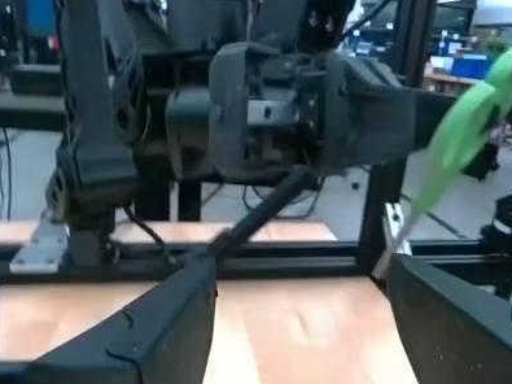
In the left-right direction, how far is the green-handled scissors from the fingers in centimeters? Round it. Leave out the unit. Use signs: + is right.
9
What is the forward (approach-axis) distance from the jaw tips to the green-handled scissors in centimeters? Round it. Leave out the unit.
9
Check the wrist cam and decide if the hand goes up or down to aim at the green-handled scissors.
up
